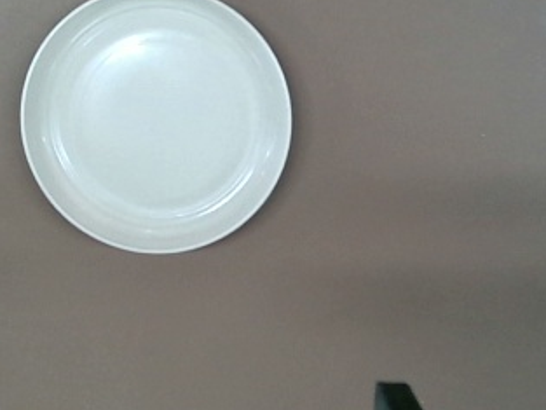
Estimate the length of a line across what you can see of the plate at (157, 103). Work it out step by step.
True span ≈ 19.7 cm
Edges: (21, 118), (290, 118)
Span in pixels = 290 - 21 = 269 px
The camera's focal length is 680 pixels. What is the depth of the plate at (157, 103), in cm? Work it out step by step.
Depth = focal length × true span / span in pixels = 680 × 19.7 / 269 = 49.8 cm
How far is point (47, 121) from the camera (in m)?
0.509
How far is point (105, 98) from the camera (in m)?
0.513
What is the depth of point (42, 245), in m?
0.537
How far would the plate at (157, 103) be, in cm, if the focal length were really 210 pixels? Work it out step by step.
Depth = focal length × true span / span in pixels = 210 × 19.7 / 269 = 15.4 cm
